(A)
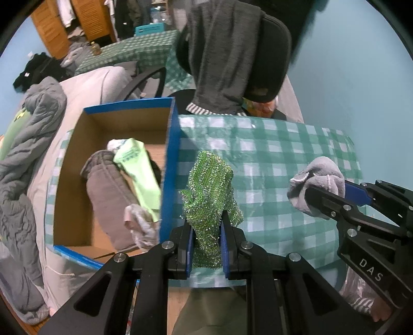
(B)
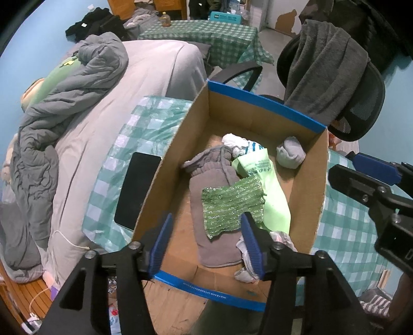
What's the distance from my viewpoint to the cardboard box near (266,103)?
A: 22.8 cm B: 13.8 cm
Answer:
A
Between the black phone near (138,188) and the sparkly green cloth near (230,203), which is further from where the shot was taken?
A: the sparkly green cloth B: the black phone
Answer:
B
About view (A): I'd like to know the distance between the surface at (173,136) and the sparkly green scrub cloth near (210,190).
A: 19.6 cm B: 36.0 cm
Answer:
A
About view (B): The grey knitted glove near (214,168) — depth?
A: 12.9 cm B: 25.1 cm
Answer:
B
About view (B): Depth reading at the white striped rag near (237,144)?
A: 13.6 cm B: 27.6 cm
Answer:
B
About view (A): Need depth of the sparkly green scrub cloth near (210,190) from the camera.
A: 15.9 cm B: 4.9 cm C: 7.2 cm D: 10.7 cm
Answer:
D
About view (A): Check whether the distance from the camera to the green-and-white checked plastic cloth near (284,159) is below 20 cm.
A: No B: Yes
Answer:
A
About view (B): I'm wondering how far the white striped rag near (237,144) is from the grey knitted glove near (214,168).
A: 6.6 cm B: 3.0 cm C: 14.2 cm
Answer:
A
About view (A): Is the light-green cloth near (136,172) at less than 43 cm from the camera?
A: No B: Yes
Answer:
B
